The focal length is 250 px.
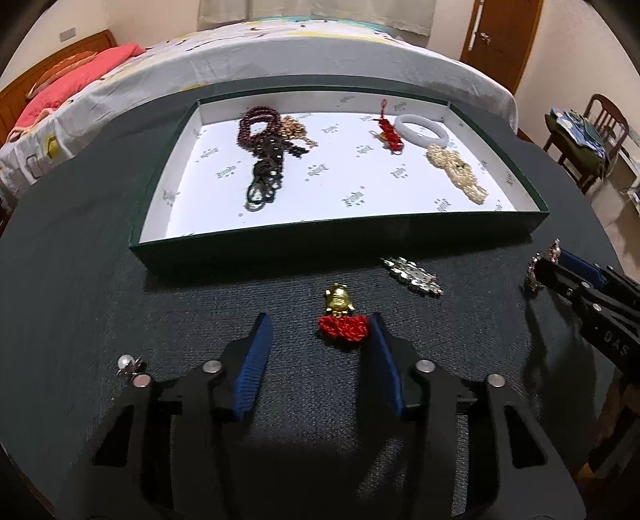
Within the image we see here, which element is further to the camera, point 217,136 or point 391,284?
point 217,136

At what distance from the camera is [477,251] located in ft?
0.537

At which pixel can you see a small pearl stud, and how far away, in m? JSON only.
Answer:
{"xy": [125, 364], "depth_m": 0.092}

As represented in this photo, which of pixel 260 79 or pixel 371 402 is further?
pixel 260 79

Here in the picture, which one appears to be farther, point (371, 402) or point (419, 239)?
point (419, 239)

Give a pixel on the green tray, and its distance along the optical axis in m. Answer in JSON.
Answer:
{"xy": [339, 244], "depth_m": 0.139}

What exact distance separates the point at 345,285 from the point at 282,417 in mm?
82

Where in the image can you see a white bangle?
(421,129)

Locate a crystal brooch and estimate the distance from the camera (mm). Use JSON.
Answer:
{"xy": [412, 276], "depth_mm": 143}

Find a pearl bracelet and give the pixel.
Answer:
[455, 171]

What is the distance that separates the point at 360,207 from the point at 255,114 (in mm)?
173

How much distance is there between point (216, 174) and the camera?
189 millimetres

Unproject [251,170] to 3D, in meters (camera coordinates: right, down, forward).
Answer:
(-0.057, -0.074, 0.192)

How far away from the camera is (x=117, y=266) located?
0.449 feet

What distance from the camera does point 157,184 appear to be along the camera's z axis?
0.143 metres

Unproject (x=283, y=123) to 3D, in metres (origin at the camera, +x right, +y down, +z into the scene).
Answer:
(-0.036, -0.134, 0.218)

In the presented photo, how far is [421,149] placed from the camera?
0.757ft

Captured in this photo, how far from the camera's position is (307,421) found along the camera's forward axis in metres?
0.101

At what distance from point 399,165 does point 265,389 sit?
20.9 centimetres

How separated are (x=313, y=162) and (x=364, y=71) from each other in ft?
1.267

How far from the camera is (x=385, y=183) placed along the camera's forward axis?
0.193 metres

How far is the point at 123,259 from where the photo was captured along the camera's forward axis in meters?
0.141

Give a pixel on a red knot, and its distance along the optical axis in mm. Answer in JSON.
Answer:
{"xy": [387, 133], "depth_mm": 222}
